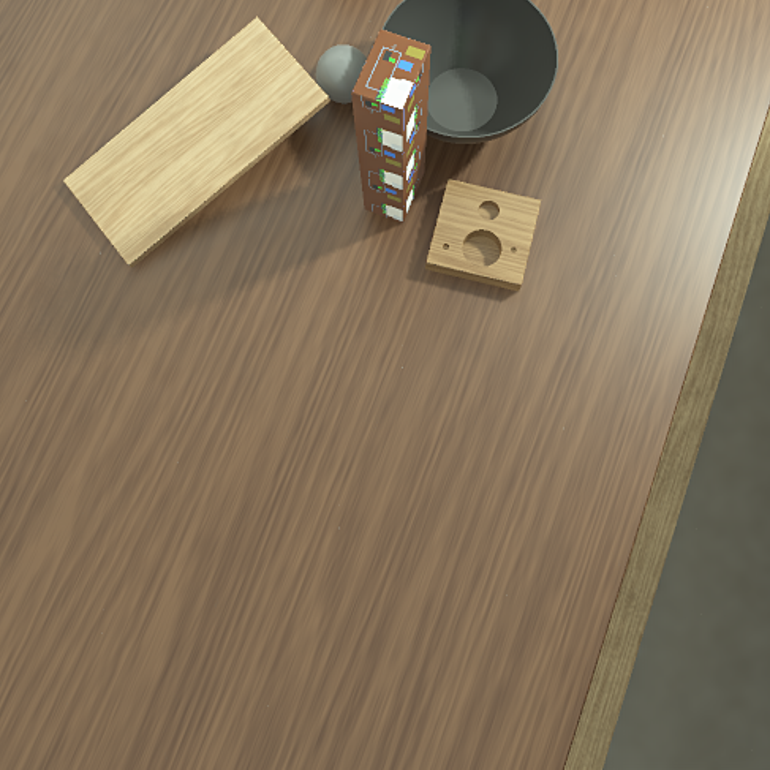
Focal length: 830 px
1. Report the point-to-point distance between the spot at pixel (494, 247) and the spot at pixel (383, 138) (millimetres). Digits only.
196
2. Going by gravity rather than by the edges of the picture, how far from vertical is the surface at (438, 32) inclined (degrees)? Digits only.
36
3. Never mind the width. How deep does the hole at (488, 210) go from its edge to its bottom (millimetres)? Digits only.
9
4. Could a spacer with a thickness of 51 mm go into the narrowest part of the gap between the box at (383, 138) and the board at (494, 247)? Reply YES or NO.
NO
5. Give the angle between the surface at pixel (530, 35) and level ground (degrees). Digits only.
64
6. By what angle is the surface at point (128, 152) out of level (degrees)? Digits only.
9
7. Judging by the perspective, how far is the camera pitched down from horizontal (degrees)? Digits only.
78
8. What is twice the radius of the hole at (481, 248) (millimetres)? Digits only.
39
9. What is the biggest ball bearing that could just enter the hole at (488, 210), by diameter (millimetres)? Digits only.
21
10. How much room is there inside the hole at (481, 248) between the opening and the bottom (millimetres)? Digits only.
17
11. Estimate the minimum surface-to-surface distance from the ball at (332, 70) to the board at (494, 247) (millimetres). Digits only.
125
